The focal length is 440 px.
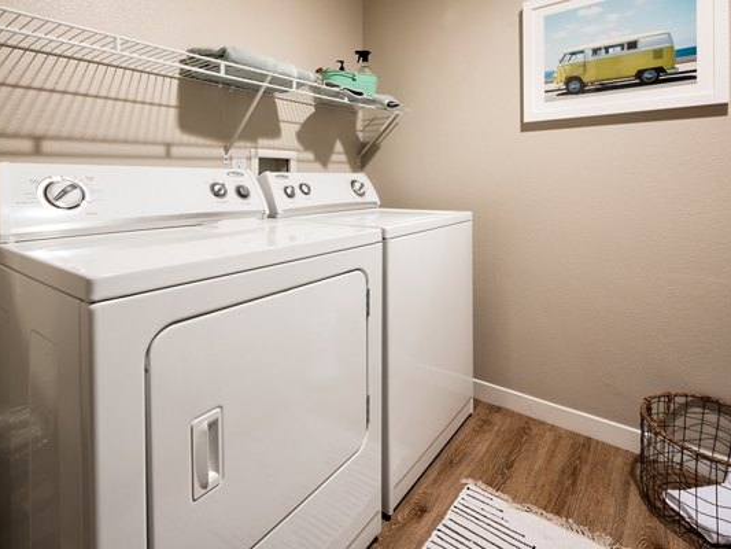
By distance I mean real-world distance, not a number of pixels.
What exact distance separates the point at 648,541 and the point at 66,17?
2337 millimetres

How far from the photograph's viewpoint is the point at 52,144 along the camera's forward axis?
133 cm

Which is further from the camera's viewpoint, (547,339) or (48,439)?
(547,339)

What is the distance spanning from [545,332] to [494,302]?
27 centimetres

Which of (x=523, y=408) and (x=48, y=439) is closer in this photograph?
(x=48, y=439)

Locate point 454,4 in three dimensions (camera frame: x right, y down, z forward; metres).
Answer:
(0.42, -1.26, 2.03)

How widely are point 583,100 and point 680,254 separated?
696mm

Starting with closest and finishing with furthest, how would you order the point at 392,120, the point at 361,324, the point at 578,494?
the point at 361,324 < the point at 578,494 < the point at 392,120

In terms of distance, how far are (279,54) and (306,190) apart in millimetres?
687

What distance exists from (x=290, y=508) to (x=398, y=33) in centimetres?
221

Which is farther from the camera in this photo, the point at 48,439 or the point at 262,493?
the point at 262,493

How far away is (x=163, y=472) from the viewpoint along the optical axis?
0.75 meters

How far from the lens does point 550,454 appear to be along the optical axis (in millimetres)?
1742

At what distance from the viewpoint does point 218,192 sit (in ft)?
4.69

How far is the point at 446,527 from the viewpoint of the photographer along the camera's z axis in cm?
139

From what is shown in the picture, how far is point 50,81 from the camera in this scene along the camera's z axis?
1.32 metres

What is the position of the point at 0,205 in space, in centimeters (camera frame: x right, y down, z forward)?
(-81, -15, 100)

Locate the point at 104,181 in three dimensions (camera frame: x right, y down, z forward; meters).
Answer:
(-0.69, -0.25, 1.19)

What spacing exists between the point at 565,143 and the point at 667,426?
3.86 feet

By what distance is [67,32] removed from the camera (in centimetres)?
132

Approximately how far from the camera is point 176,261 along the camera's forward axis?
76 centimetres

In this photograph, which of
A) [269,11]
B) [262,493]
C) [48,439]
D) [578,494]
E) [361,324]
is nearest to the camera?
[48,439]

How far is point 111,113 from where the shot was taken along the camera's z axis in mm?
1456
